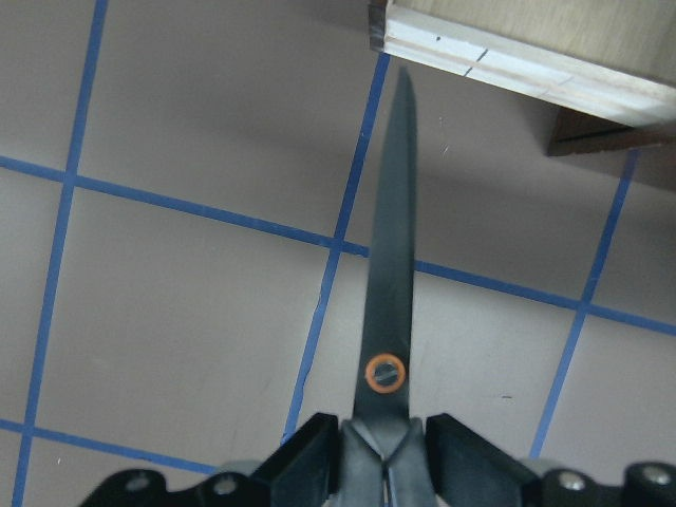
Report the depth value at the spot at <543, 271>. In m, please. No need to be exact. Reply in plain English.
From the lens, the spot at <543, 271> is about 0.45 metres away.
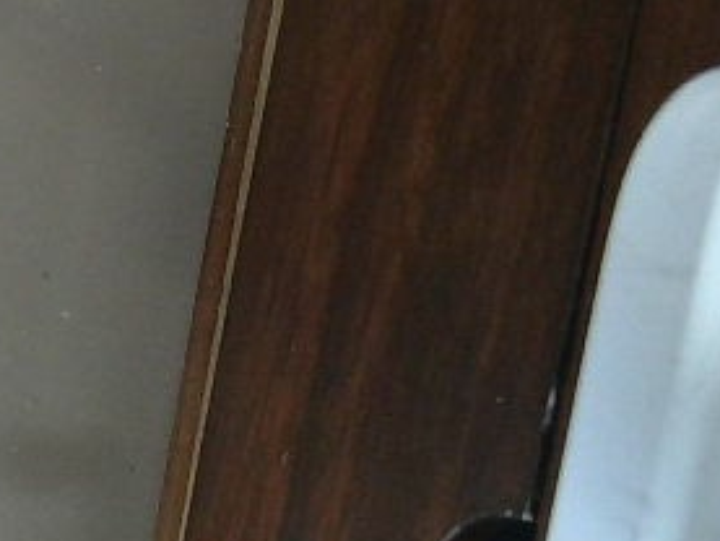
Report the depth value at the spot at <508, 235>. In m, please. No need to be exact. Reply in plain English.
From the lens, the spot at <508, 235> is about 0.20 metres away.
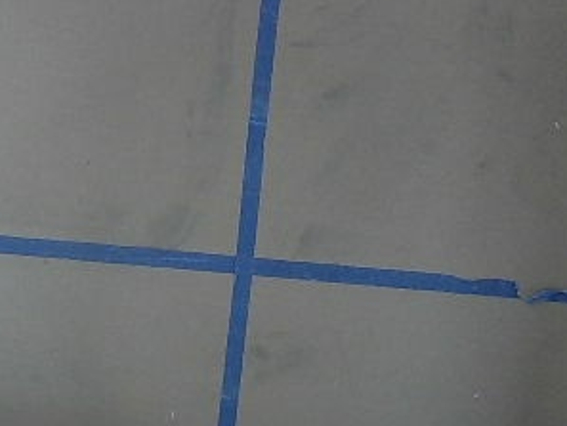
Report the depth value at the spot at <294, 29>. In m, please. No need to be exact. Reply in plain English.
From the lens, the spot at <294, 29> is about 0.49 metres away.
